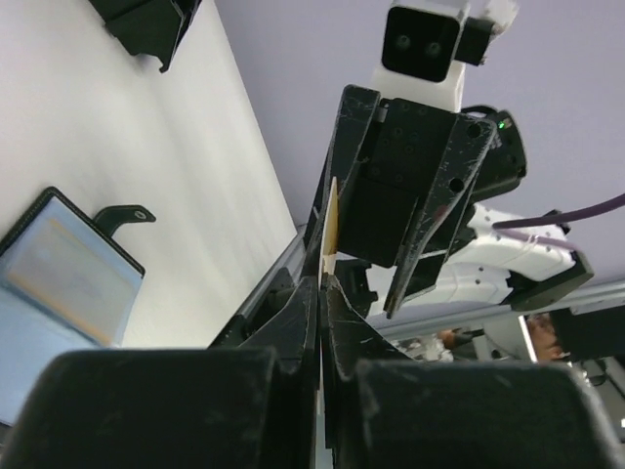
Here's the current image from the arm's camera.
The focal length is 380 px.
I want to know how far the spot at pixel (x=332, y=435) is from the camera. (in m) Roughly 0.064 m.
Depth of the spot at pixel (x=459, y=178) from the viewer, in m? Roughly 0.203 m from the viewpoint.
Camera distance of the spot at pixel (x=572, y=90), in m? Roughly 0.663 m.
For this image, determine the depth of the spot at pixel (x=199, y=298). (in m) Somewhere near 0.411 m.
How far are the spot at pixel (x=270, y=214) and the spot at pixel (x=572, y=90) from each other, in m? Close to 0.574 m.
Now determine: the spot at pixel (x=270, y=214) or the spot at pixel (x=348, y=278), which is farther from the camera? The spot at pixel (x=270, y=214) is the more distant one.
